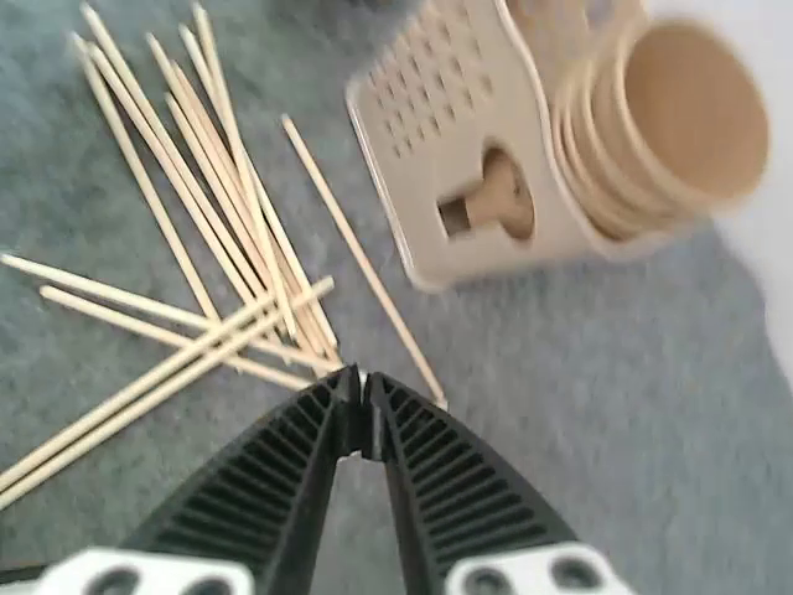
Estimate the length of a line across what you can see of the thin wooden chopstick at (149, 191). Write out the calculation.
Physical span ≈ 16.2 cm
Endpoints: (73, 36), (211, 317)
Apparent span = √((211 - 73)² + (317 - 36)²) = 313 px
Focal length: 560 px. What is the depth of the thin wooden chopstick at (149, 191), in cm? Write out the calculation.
Depth = focal length × physical span / apparent span = 560 × 16.2 / 313 = 29.0 cm
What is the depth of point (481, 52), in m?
0.234
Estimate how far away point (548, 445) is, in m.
0.388
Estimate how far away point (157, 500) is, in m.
0.281
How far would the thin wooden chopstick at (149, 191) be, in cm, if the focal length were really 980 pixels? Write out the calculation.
Depth = focal length × physical span / apparent span = 980 × 16.2 / 313 = 50.7 cm
